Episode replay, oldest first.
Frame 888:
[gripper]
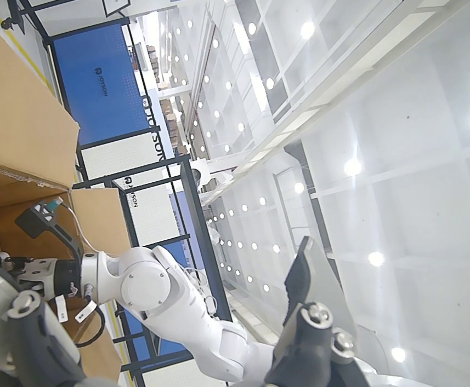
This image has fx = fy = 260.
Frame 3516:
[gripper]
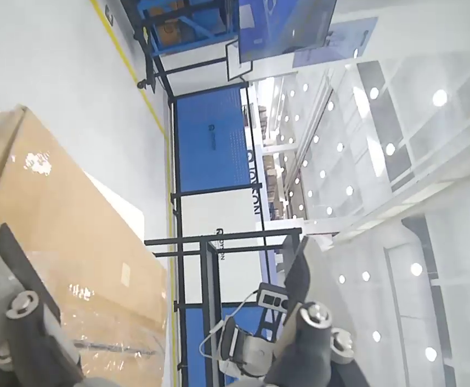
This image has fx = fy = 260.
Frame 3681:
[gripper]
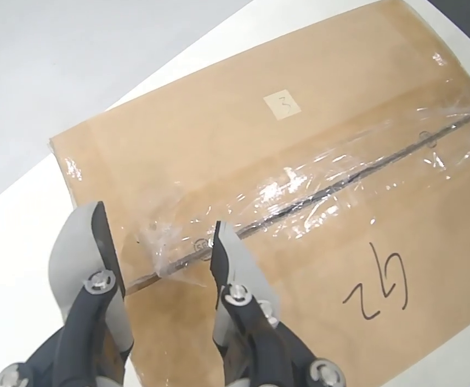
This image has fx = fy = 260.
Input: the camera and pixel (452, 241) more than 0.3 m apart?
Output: no
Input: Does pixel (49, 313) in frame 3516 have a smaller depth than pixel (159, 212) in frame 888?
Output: yes
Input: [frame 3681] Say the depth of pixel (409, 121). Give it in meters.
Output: 0.21
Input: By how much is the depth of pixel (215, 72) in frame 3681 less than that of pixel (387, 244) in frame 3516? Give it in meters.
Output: 4.58
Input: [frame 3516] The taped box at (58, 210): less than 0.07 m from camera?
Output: no
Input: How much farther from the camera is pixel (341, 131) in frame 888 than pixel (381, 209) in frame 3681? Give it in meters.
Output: 4.94
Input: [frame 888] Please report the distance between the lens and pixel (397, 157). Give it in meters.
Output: 4.48
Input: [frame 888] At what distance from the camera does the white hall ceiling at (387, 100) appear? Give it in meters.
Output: 4.52
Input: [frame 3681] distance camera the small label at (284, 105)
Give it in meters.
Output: 0.20
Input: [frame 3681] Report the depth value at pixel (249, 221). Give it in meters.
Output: 0.17
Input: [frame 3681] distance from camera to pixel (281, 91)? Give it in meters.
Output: 0.20
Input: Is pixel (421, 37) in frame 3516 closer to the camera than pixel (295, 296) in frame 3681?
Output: no
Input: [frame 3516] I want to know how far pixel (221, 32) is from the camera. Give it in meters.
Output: 2.91
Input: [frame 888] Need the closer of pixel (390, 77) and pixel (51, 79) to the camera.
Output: pixel (51, 79)
